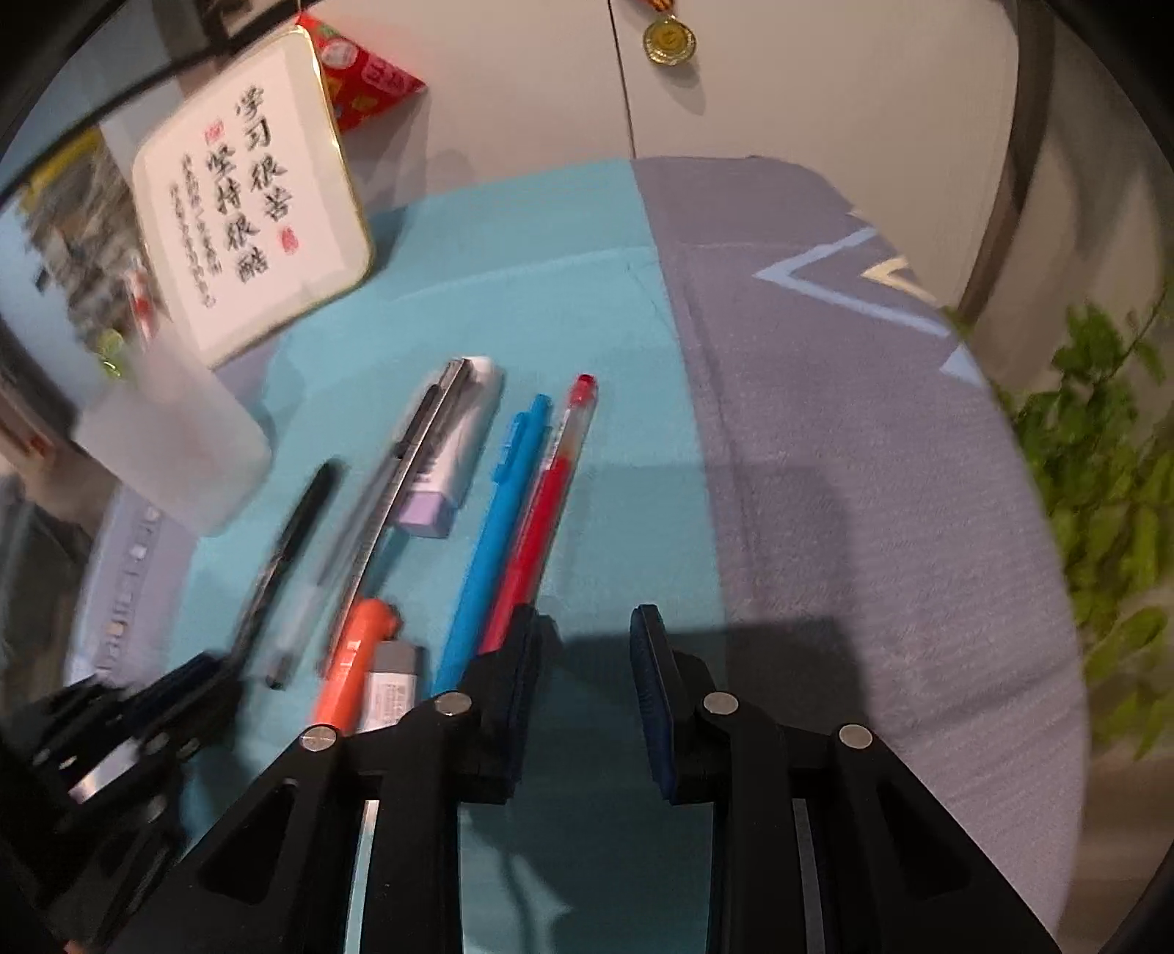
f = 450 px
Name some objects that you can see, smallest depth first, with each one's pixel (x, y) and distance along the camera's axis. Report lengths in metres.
orange marker: [339, 704]; 0.115 m
gray eraser: [390, 656]; 0.123 m
red pen: [522, 574]; 0.133 m
white and purple eraser: [440, 488]; 0.145 m
clear gray pen: [306, 600]; 0.147 m
silver pen: [434, 412]; 0.147 m
blue pen: [513, 474]; 0.150 m
black pen: [301, 522]; 0.160 m

